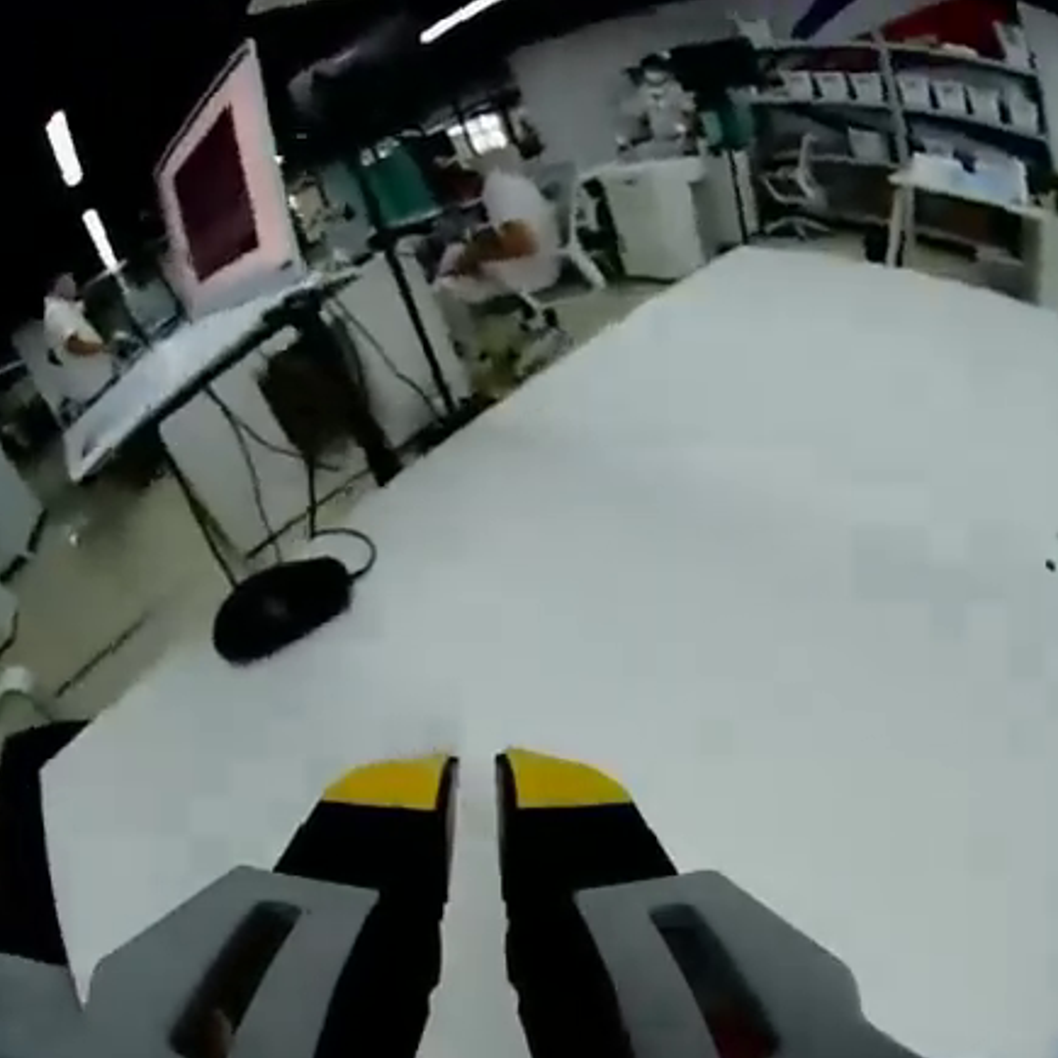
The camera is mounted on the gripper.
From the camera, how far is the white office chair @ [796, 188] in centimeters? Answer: about 313.0 centimeters
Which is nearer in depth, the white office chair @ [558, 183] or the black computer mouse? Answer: the black computer mouse
